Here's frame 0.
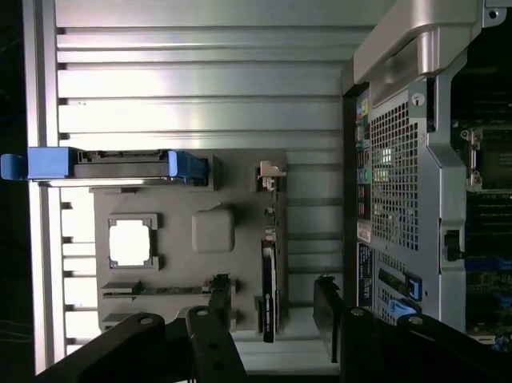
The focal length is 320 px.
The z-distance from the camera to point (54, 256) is 36.3 centimeters.
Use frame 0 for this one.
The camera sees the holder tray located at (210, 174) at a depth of 31.8 centimeters.
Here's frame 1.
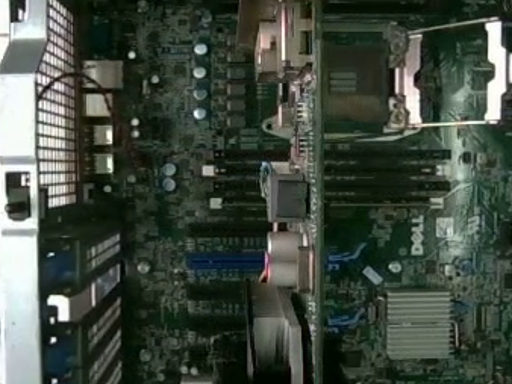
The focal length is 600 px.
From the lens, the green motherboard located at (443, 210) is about 39.3 centimeters away.
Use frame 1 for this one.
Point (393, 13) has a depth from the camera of 38.6 centimeters.
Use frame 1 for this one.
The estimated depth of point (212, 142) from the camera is 38.9 centimeters.
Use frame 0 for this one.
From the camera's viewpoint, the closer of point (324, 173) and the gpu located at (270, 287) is the gpu located at (270, 287).
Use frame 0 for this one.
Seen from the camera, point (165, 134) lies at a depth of 36.1 centimeters.
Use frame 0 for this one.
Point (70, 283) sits 36.5 centimeters from the camera.
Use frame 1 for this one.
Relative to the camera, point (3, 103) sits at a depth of 23.7 centimeters.
